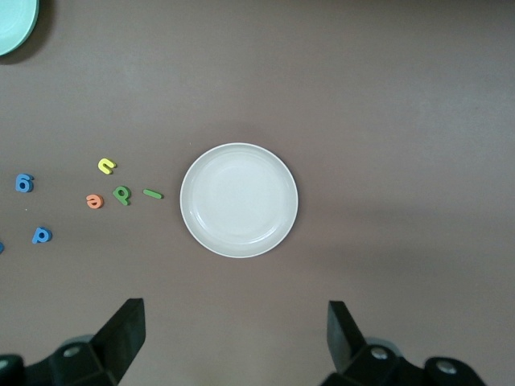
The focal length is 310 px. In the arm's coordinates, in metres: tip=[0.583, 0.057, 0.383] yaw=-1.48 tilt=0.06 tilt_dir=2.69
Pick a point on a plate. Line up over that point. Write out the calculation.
Plate: pixel (238, 190)
Spot straight below the gripper: (258, 191)
Gap right in the image ~ -0.035 m
Gap up in the image ~ 0.001 m
Image right, in the arm's axes = (cos(yaw), sin(yaw)) = (cos(-1.48), sin(-1.48)) = (0.091, -0.996)
Image up, in the arm's axes = (-sin(yaw), cos(yaw)) = (0.996, 0.091)
Move = gap right * image right + gap up * image up = -0.035 * (0.091, -0.996) + 0.001 * (0.996, 0.091) = (-0.002, 0.035) m
Target = tip + move = (0.583, 0.057) + (-0.002, 0.035) = (0.581, 0.092) m
Length of the move = sqrt((-0.002)**2 + 0.035**2) = 0.035 m
Lined up already (within 0.02 m)? 0.035 >= 0.02, so no
